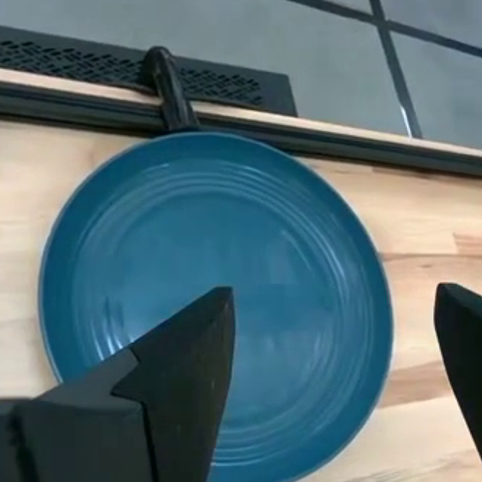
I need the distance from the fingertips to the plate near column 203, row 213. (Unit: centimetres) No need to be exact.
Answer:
Approximately 27 cm
